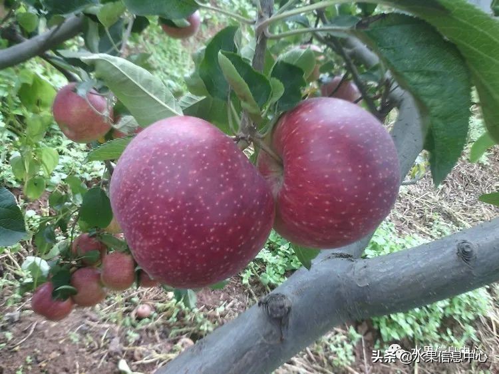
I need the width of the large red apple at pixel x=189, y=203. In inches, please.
roughly 3.3 inches

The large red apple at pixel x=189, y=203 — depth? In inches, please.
roughly 11.8 inches

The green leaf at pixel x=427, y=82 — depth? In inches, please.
roughly 11.4 inches

